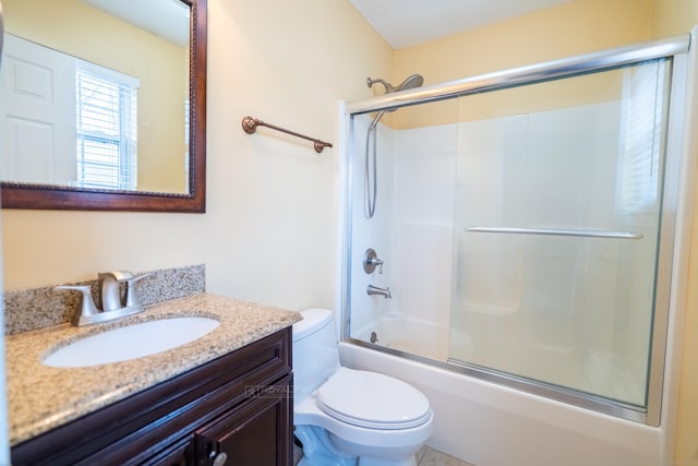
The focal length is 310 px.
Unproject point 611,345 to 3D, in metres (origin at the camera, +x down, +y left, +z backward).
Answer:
(0.62, -1.46, -1.69)

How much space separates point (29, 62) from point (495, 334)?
2.47 m

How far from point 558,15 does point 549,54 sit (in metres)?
0.22

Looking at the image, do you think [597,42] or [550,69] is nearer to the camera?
[550,69]

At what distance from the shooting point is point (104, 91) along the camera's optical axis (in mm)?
902

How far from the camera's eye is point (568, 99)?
1.86 meters

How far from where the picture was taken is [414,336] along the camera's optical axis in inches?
93.5

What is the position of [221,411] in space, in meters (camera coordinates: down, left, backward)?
(0.43, 0.31, -0.74)

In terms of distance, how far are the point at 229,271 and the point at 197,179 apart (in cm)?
38

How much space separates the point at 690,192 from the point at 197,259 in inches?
73.5

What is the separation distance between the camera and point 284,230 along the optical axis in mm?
1517

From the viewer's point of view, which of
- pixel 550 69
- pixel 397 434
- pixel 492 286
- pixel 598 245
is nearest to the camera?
pixel 397 434

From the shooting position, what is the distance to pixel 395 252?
2553 millimetres

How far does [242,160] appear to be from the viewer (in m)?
1.29

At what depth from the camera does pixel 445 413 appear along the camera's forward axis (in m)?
1.57

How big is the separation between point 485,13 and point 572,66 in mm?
1043

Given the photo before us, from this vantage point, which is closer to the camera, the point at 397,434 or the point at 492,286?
the point at 397,434

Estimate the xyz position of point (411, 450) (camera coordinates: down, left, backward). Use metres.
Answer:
(0.83, -0.24, -1.17)

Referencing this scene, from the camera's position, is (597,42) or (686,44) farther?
(597,42)

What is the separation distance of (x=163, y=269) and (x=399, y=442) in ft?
3.45

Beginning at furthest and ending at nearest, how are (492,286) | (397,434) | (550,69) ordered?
1. (492,286)
2. (550,69)
3. (397,434)

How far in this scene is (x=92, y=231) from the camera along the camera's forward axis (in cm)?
88

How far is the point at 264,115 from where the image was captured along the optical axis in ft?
4.52
